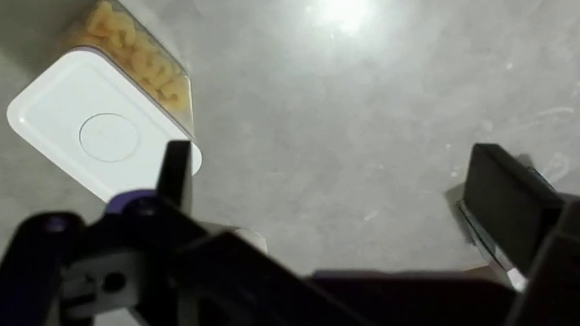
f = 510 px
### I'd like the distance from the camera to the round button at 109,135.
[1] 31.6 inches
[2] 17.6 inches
2

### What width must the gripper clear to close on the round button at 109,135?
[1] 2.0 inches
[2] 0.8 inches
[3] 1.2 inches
1

